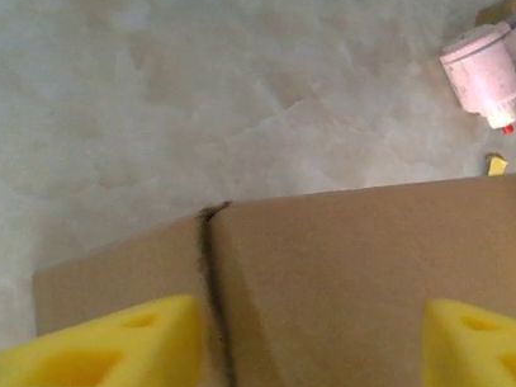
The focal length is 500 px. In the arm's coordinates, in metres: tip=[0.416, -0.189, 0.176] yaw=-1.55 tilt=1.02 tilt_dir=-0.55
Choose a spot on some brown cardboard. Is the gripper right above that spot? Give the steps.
Brown cardboard: pixel (145, 268)
Spot straight below the gripper: (281, 321)
Error right in the picture ≈ -0.009 m
Error up in the picture ≈ 0.012 m
Picture right, in the arm's axes = (cos(yaw), sin(yaw)) = (cos(-1.55), sin(-1.55)) = (0.021, -1.000)
Picture up, in the arm's axes = (-sin(yaw), cos(yaw)) = (1.000, 0.021)
Move = error right · picture right + error up · picture up = -0.009 · (0.021, -1.000) + 0.012 · (1.000, 0.021) = (0.012, 0.009) m
Goal = tip + move = (0.416, -0.189) + (0.012, 0.009) = (0.428, -0.180) m
Length of the move = √(0.012² + 0.009²) = 0.015 m
Lined up (within 0.02 m)? 0.015 < 0.02, so yes
